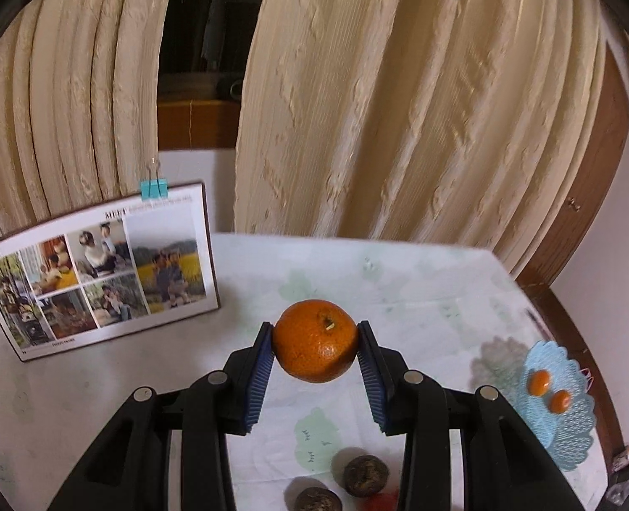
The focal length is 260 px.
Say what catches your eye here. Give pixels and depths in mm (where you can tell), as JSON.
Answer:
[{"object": "blue lattice basket", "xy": [566, 431]}, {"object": "tablecloth", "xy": [423, 288], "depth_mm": 377}, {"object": "mandarin orange", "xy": [315, 347], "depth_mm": 99}]

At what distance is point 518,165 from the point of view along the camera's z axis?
1.980 feet

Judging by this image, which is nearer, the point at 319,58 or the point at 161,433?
the point at 161,433

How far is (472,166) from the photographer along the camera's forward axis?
64.7 centimetres

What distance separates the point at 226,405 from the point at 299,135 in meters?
0.511

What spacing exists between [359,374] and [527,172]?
2.713 ft

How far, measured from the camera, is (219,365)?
0.227 meters

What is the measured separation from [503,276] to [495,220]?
37.7cm

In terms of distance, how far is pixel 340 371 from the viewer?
0.342ft

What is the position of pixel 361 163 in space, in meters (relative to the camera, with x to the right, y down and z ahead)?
(0.114, -0.224, 0.598)

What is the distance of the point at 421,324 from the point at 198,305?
0.281 metres

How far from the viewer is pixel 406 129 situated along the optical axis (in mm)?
451

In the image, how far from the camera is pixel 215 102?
454 millimetres

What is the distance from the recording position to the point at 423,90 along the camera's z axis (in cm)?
38.6

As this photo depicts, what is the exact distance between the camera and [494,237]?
76.0 centimetres

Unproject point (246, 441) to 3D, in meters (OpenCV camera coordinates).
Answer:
(-0.059, 0.160, 0.176)

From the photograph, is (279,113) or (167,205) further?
(279,113)

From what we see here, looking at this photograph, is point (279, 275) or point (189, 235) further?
point (279, 275)
